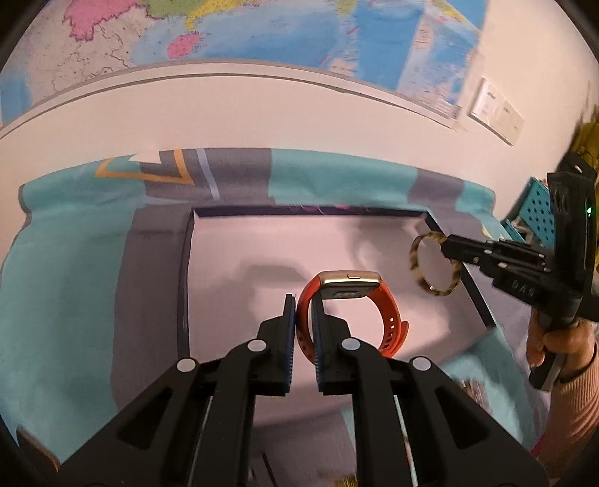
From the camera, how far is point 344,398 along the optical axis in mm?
143

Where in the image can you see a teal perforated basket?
[535,214]

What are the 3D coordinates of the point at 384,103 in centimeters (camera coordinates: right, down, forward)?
(11.6, -19.2, 26.6)

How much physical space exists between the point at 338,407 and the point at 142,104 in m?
0.36

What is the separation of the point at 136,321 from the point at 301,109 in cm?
28.6

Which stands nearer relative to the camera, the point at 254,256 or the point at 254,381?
the point at 254,381

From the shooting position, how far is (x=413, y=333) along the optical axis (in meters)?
0.19

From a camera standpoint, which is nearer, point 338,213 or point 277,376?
point 277,376

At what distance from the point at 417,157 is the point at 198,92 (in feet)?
1.16

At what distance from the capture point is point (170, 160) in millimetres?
232

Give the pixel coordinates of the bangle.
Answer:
(434,266)

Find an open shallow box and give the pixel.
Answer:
(476, 285)

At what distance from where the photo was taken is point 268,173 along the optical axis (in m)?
0.28

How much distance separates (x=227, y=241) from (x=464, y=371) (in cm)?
28.5

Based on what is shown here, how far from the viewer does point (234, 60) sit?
185 millimetres

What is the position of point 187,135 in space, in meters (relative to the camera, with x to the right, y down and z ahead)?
(-0.139, -0.129, 0.235)

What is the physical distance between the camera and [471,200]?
446 mm

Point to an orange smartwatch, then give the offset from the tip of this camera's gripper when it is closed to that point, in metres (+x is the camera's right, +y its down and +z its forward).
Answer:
[352, 311], offset (0.046, 0.028, 0.066)

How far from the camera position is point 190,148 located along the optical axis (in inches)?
9.71

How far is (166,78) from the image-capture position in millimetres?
174

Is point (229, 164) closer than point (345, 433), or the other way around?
point (345, 433)
